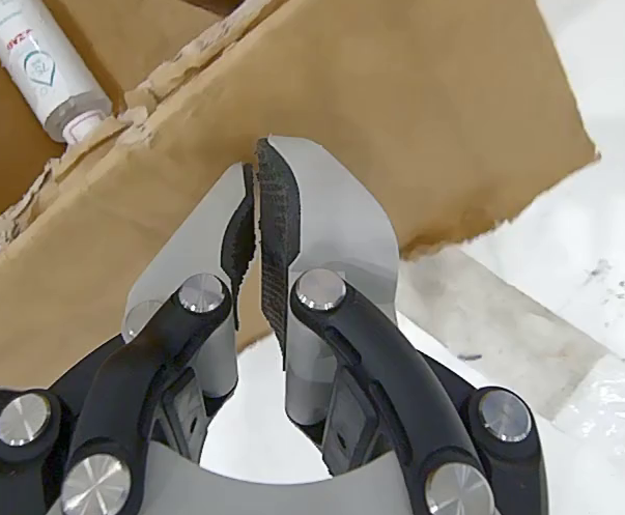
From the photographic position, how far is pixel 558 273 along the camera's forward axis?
244 millimetres

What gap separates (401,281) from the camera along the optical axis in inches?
10.45

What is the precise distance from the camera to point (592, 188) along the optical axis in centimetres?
22.8

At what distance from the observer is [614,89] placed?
8.36 inches

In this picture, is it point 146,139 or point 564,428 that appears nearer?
point 146,139

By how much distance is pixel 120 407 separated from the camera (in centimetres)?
7.2

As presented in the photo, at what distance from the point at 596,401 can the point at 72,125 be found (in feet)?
0.977

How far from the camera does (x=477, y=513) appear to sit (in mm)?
63

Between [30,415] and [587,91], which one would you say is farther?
[587,91]

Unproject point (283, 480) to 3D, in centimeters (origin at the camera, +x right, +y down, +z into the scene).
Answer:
(-2.1, 13.1, 32.4)

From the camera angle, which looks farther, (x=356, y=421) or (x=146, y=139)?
(x=146, y=139)

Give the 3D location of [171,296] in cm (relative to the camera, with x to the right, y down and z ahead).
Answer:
(-2.5, 0.7, 8.7)

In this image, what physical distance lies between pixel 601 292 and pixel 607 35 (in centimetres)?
11.9

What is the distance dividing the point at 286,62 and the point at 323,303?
0.192ft

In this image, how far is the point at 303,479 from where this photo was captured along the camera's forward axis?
320 millimetres

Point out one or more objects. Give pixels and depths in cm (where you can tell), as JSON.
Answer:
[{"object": "white bottle", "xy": [39, 64], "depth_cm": 23.7}, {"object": "box", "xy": [388, 19]}]

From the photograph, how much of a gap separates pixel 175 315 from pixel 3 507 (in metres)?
0.032

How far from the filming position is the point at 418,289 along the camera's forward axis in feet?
0.868
